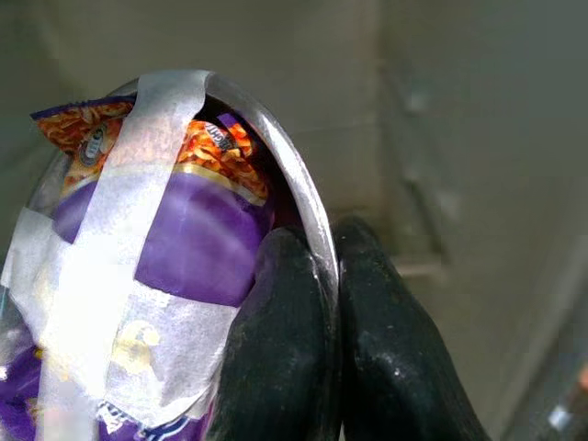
Of the two, the spot at (356, 118) and the spot at (29, 352), which is closest to the camera? The spot at (29, 352), by the look of it.
is the spot at (554, 303) behind the spot at (114, 288) depth-wise
Yes or no? Yes.
How far back from the lens is the spot at (73, 276)? I'd estimate 4.2 inches.
Let me know the depth of the spot at (218, 161). Roughly 4.2 inches.
Is it more than 7.6 inches from the camera to the spot at (264, 118)? Yes or no? No.
Tell me the distance between the spot at (114, 288) and the spot at (264, 118). approx 2.5 inches
Based on this photo, what's the distance between the spot at (73, 276) and the spot at (554, 303)? approx 6.5 inches
